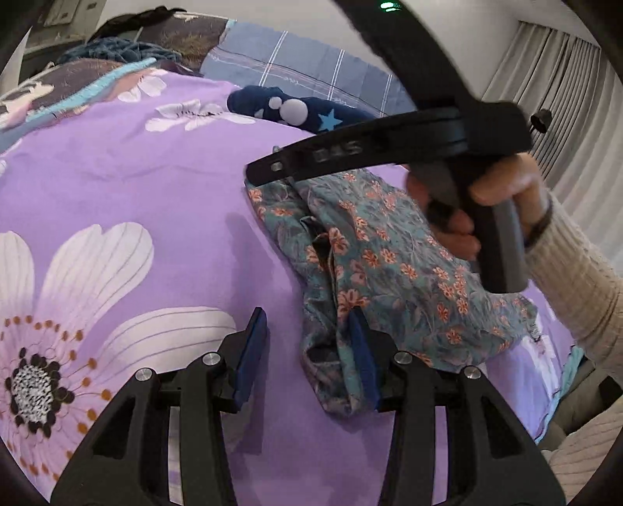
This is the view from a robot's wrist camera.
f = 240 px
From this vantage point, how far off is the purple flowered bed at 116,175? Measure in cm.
Approximately 16.7 centimetres.
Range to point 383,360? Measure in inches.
Approximately 3.1 inches.
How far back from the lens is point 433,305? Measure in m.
Approximately 0.165 metres.
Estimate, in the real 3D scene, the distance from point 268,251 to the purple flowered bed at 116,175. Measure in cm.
Approximately 17.5 centimetres.
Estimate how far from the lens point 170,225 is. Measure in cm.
Approximately 14.8 centimetres.
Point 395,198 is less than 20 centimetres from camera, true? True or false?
False.
